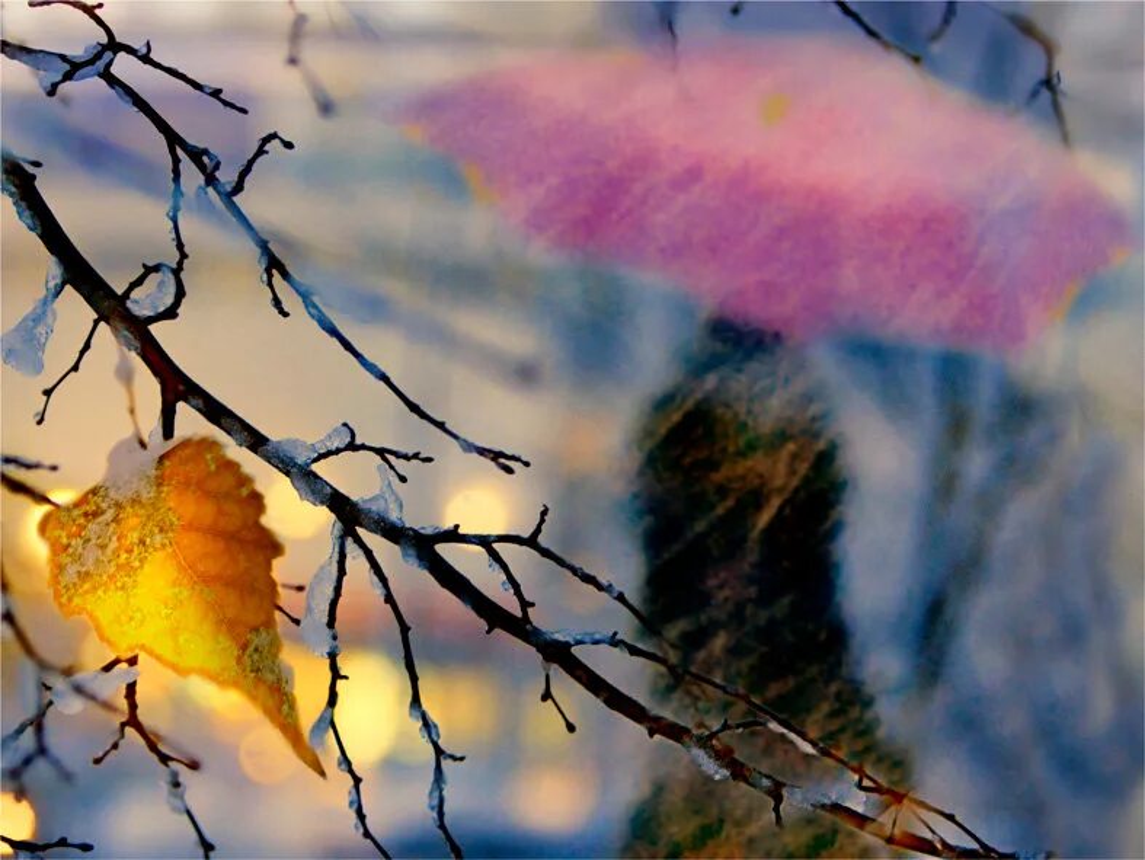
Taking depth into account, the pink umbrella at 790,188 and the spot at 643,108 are 0.22 m apart.
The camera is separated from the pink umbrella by 1.76 m.
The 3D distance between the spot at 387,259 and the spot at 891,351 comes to 0.68 m.
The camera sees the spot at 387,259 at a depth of 1.75 m.
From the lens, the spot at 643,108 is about 1.77 m away.
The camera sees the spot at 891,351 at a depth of 1.76 m.
